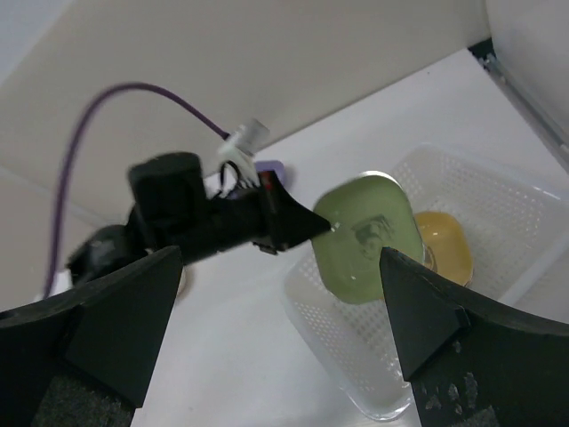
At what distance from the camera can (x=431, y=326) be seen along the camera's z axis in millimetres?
94

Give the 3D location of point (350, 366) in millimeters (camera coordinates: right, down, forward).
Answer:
(75, 201, 448)

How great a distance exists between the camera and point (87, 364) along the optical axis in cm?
8.3

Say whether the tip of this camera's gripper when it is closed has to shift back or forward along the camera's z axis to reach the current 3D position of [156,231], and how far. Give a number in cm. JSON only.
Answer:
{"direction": "forward", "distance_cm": 18.2}

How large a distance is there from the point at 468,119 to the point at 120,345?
0.713m

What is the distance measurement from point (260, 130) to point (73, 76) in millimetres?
616

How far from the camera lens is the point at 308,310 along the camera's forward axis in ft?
1.747

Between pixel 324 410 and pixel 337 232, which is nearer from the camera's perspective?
pixel 337 232

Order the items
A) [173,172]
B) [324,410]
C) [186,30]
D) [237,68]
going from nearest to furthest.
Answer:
[173,172] < [324,410] < [186,30] < [237,68]

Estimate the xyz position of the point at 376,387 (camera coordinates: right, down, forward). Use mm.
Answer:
(105, 220, 432)

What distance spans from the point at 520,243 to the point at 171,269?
20.26 inches

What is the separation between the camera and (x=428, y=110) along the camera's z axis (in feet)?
2.371

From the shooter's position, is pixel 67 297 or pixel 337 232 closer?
pixel 67 297

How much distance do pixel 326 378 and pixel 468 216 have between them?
0.338m

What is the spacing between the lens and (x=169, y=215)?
1.085 feet

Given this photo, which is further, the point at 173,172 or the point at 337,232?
the point at 337,232

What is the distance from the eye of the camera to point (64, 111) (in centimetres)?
83.0

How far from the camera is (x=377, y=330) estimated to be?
530 millimetres

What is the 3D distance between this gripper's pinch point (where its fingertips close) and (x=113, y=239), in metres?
0.257

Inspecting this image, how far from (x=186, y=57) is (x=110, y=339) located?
77.1 cm

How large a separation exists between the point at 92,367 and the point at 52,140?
101.5 centimetres

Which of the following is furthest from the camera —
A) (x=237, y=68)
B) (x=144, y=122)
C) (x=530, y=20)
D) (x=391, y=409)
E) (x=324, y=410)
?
(x=144, y=122)

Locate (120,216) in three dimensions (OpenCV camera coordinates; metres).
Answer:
(-0.568, 0.019, 1.147)

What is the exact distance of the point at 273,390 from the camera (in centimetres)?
56.9

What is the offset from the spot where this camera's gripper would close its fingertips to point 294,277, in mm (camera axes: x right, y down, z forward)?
(10, 87, 404)

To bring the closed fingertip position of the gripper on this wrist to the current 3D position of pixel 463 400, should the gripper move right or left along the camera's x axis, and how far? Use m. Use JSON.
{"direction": "right", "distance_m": 0.044}

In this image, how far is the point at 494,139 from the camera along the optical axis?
1.992 ft
